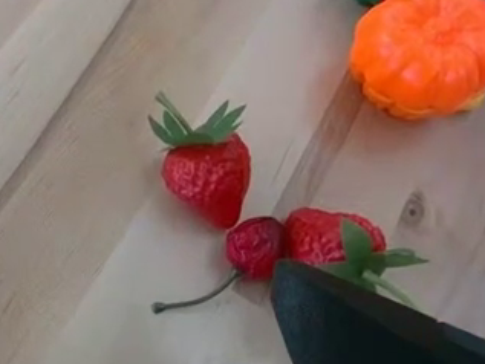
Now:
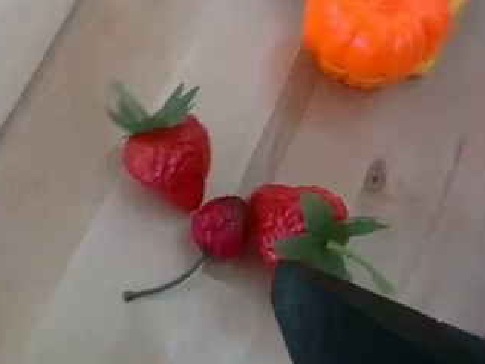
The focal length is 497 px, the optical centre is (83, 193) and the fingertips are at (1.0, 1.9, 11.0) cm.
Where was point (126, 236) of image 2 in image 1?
[159, 249]
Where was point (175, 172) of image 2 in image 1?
[215, 188]
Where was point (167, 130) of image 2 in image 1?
[211, 147]
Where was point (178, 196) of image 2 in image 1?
[215, 213]
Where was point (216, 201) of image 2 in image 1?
[252, 220]
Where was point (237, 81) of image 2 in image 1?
[280, 102]
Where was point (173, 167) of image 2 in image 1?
[214, 183]
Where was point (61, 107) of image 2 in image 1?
[105, 114]
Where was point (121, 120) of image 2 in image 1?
[163, 132]
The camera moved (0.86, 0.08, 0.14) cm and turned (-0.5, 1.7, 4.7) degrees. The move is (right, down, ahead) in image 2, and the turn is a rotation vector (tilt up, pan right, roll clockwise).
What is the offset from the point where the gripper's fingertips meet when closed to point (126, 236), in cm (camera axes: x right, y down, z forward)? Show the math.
Match in image 1: (159, 249)
Lens distortion: small
With the camera's turn undone = (159, 249) rotated by (0.5, -1.7, -4.7) degrees = (148, 239)
Parallax in x = 148 - 126 = 22 px
Pixels from centre = 148 - 83 = 65 px
Depth = (focal length * move right - pixels from centre * move ahead) / parallax = (497 * 0.86 - 65 * 0.14) / 22 = (427.42 - 9.1) / 22 = 418.32 / 22 = 19.0 cm
Right of the camera = (x - centre x) * depth / focal length = (126 - 83) * 19.0 / 497 = 1.6 cm
Down from the camera = (y - centre y) * depth / focal length = (236 - 193) * 19.0 / 497 = 1.6 cm
Offset = (right, down, depth) - fingertips = (1.6, 1.6, 19.0) - (1.0, 1.9, 11.0) = (0.6, -0.3, 8.0) cm
Between the fingers? no
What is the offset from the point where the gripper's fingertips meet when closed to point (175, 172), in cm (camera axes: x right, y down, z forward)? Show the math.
Match in image 1: (215, 188)
Lens distortion: small
With the camera's turn undone = (215, 188) rotated by (0.5, -1.7, -4.7) degrees = (198, 174)
Parallax in x = 198 - 175 = 23 px
Pixels from centre = 198 - 83 = 115 px
Depth = (focal length * move right - pixels from centre * move ahead) / parallax = (497 * 0.86 - 115 * 0.14) / 23 = (427.42 - 16.1) / 23 = 411.32 / 23 = 17.9 cm
Right of the camera = (x - centre x) * depth / focal length = (175 - 83) * 17.9 / 497 = 3.3 cm
Down from the camera = (y - centre y) * depth / focal length = (172 - 193) * 17.9 / 497 = -0.8 cm
Offset = (right, down, depth) - fingertips = (3.3, -0.8, 17.9) - (1.0, 1.9, 11.0) = (2.3, -2.7, 6.9) cm
Between the fingers? no
